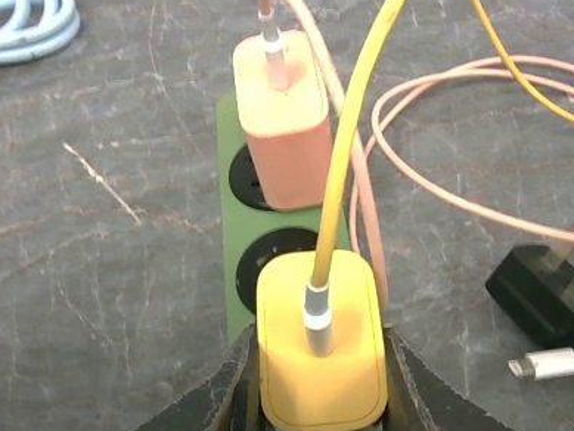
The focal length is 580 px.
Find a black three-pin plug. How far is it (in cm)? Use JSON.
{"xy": [555, 300], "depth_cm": 18.2}
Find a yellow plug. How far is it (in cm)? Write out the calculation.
Position in the image: (323, 402)
Endpoints: (260, 360), (384, 352)
Apparent size = sqrt((384 - 260)**2 + (360 - 352)**2) = 124 px
Actual size ~ 2.7 cm
Distance from the camera = focal length * actual size / apparent size = 580 * 2.7 / 124 = 12.6 cm
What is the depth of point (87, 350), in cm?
22.5
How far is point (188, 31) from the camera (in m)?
0.308
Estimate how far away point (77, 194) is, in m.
0.262
